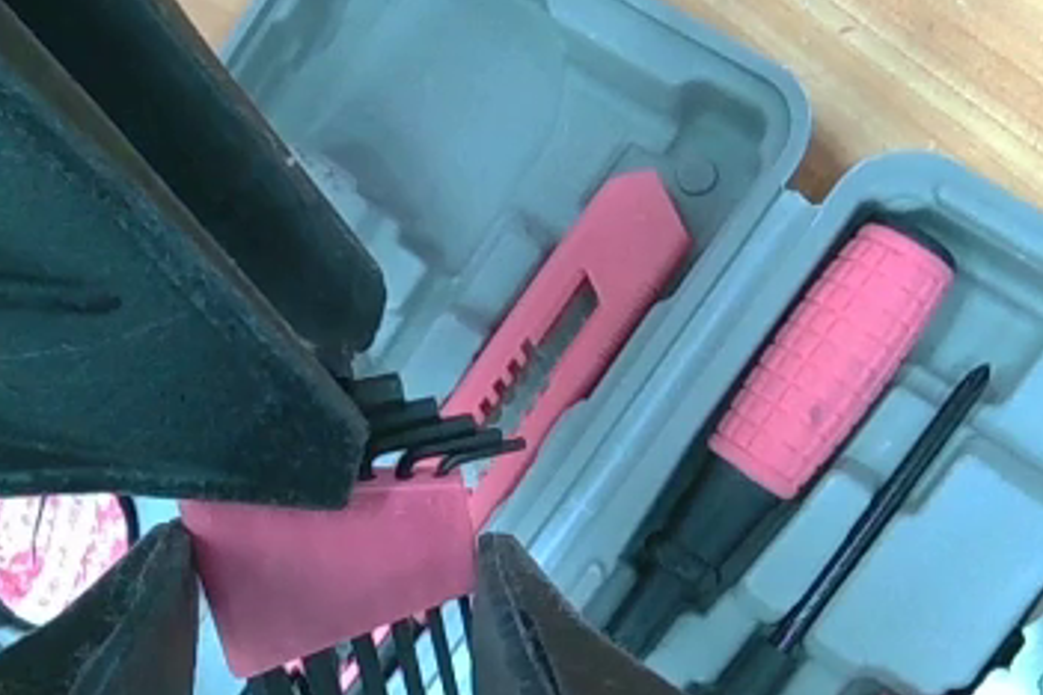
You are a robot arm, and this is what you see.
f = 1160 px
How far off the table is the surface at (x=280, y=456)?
Approximately 0.135 m

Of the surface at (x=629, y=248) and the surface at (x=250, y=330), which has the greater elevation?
The surface at (x=250, y=330)

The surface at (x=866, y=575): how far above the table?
Approximately 0.019 m

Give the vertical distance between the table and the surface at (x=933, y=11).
Approximately 0.000 m

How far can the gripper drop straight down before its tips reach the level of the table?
Approximately 0.113 m

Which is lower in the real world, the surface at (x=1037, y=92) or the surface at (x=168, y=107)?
The surface at (x=1037, y=92)

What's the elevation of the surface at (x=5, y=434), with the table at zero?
Approximately 0.148 m

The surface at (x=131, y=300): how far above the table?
Approximately 0.151 m

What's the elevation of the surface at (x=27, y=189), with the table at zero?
Approximately 0.161 m

